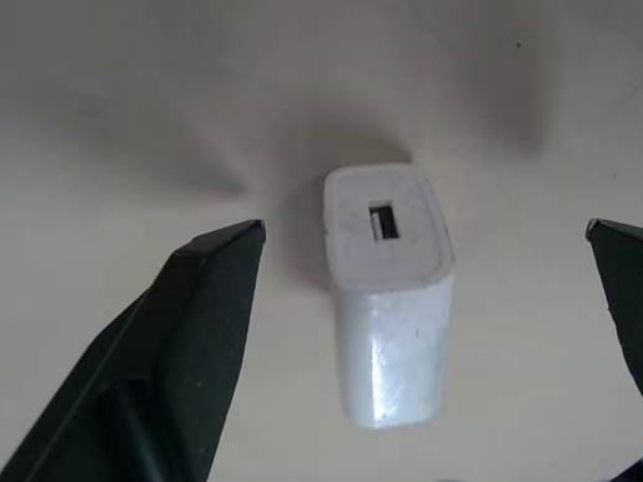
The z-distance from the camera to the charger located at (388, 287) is 9.0 cm.
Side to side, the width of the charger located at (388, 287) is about 2.3 cm.
